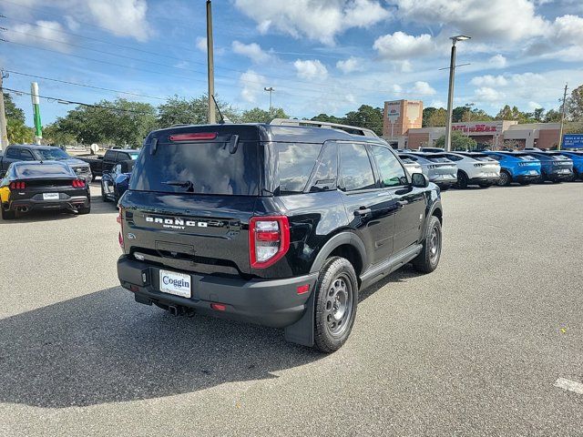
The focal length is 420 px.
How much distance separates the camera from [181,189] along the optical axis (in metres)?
3.37

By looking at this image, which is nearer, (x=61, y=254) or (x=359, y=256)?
(x=359, y=256)

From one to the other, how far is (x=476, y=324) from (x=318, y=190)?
2.15m

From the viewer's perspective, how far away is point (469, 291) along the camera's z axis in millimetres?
5070

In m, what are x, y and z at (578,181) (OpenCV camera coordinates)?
(16.31, -2.09, 23.70)

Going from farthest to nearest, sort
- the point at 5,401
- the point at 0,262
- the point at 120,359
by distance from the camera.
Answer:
the point at 0,262
the point at 120,359
the point at 5,401

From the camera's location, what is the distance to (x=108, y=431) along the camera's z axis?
2.54 meters

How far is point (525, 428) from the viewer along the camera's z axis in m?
2.55

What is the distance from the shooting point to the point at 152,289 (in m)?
3.48

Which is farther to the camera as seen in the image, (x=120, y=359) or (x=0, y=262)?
(x=0, y=262)

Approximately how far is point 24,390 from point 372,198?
10.6 ft

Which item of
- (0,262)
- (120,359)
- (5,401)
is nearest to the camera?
(5,401)

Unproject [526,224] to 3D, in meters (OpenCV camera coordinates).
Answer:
(5.50, 0.14, 9.75)

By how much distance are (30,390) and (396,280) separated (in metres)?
4.16

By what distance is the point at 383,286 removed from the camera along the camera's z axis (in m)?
5.31

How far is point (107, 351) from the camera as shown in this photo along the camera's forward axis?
354 cm

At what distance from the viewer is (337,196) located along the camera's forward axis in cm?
361

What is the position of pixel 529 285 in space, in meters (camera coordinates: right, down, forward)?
(3.03, 0.85, 5.31)

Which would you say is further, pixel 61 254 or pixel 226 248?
pixel 61 254

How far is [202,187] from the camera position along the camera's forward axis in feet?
10.7

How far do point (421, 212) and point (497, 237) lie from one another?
389 centimetres

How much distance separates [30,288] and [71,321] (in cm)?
142

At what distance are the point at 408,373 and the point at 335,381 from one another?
569mm
